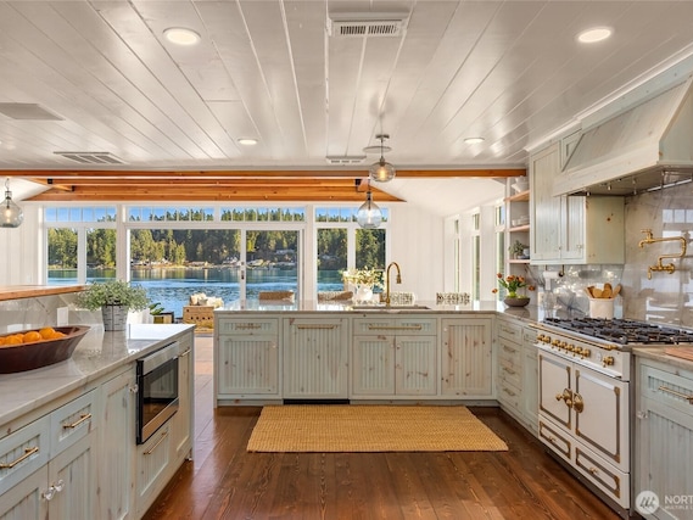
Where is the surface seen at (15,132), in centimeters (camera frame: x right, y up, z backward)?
(-270, 104, -398)

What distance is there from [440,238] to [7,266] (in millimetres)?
7915

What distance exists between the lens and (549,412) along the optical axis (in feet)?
10.5

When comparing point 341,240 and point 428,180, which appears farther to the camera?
point 341,240

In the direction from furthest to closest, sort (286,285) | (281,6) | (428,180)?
(286,285)
(428,180)
(281,6)

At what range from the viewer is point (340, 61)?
2509mm

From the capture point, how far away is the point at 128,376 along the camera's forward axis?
2.23m

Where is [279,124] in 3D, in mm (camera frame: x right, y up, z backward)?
(-513, 1039, -3701)

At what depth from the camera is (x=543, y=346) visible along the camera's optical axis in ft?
10.7

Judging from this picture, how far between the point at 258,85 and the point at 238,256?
6.54 meters

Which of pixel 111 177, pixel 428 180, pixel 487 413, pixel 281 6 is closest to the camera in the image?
pixel 281 6

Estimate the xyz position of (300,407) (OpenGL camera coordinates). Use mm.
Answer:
(-414, -1325, -4328)

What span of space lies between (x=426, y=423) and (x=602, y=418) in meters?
1.64

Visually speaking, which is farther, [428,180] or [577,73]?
[428,180]

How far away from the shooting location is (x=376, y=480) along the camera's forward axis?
9.64ft

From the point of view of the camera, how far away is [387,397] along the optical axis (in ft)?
14.5

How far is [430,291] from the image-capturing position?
9.24 metres

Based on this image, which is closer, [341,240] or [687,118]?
[687,118]

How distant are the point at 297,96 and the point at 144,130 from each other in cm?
154

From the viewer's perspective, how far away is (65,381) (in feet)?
5.72

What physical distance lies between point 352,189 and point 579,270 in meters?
5.28

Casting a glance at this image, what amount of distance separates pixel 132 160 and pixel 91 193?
4.52 metres

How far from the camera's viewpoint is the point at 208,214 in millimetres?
9129
